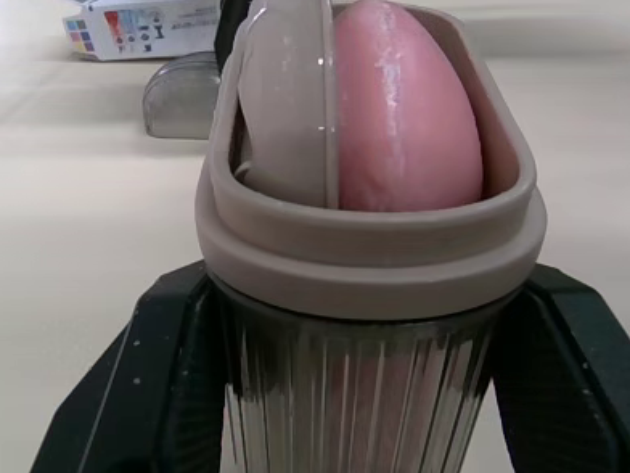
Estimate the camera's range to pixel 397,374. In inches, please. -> About 3.0 inches.
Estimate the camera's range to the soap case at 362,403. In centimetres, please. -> About 8.0 centimetres.
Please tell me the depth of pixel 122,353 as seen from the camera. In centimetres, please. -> About 7.0 centimetres.
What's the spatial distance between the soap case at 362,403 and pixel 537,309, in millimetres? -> About 24 millimetres.
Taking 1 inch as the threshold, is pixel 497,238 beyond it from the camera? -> Yes.
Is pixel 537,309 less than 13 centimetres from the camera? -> Yes.
